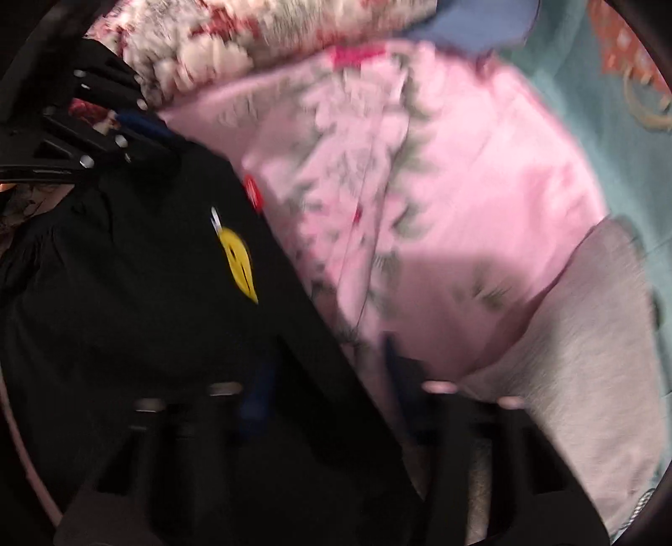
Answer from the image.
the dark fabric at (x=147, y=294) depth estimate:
13.9 cm
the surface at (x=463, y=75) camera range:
17.5 cm
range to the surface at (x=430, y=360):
13.0 cm
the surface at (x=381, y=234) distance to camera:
14.7 cm
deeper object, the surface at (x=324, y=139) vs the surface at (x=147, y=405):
the surface at (x=324, y=139)
